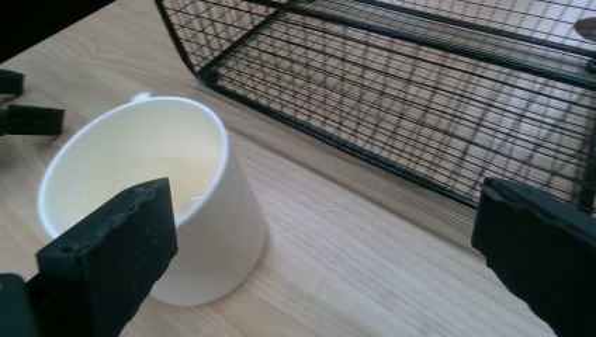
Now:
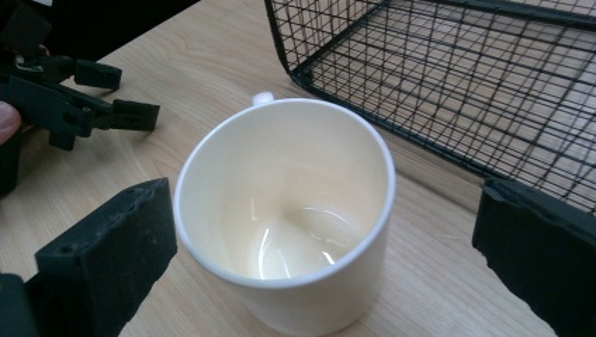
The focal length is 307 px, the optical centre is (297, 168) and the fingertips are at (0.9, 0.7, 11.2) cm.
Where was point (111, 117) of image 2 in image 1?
[6, 122]
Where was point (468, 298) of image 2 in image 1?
[335, 257]
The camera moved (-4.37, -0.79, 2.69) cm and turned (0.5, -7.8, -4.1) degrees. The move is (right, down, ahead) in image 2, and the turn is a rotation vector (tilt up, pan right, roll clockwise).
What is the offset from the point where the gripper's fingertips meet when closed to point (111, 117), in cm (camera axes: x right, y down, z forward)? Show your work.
In image 1: (6, 122)
Lens distortion: small
Without the rotation = (6, 122) rotated by (-0.5, 7.8, 4.1) degrees = (80, 112)
Shift in x = 80 - 111 = -31 px
Pixels from centre = 80 - 297 = -217 px
Depth = (focal length × move right - pixels from centre × move ahead) / shift = (307 × (-4.37) - (-217) × 2.69) / (-31) = (-1341.59 - (-583.73)) / (-31) = -757.86 / (-31) = 24.4 cm
Right of the camera = (x - centre x) × depth / focal length = (111 - 297) × 24.4 / 307 = -14.8 cm
Down from the camera = (y - centre y) × depth / focal length = (117 - 168) × 24.4 / 307 = -4.1 cm
Offset = (right, down, depth) - fingertips = (-14.8, -4.1, 24.4) - (0.9, 0.7, 11.2) = (-15.7, -4.8, 13.2) cm
Is that point where the fingertips would close? no
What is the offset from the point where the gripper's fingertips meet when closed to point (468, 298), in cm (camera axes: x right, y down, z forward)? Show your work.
In image 1: (335, 257)
Lens distortion: small
Without the rotation = (335, 257) rotated by (-0.5, 7.8, 4.1) degrees = (372, 266)
Shift in x = 372 - 468 = -96 px
Pixels from centre = 372 - 297 = 75 px
Depth = (focal length × move right - pixels from centre × move ahead) / shift = (307 × (-4.37) - 75 × 2.69) / (-96) = (-1341.59 - 201.75) / (-96) = -1543.34 / (-96) = 16.1 cm
Right of the camera ≈ 9.1 cm
Down from the camera ≈ 6.9 cm
Offset = (right, down, depth) - fingertips = (9.1, 6.9, 16.1) - (0.9, 0.7, 11.2) = (8.2, 6.2, 4.9) cm
Is that point where the fingertips would close? no
